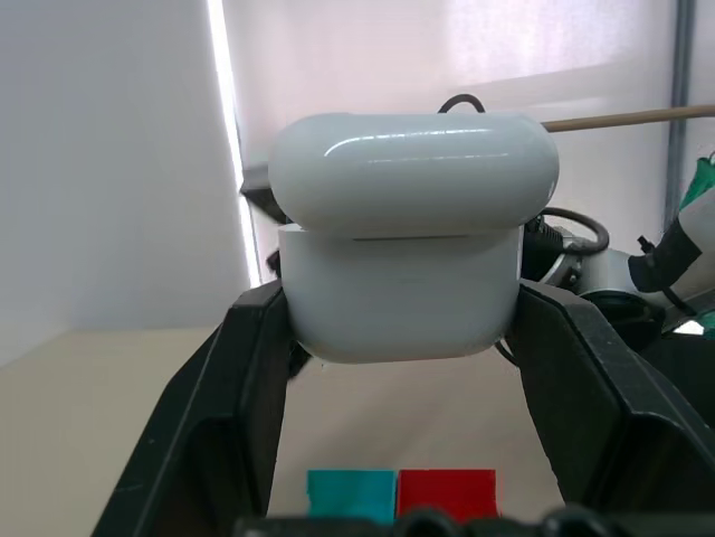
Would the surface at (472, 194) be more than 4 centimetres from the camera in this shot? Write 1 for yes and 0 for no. 1
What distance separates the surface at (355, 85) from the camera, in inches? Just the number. 37.1
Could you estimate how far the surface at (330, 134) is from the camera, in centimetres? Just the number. 7.2
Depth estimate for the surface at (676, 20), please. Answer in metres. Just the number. 0.839
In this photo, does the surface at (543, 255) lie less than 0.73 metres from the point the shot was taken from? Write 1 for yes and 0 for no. 1
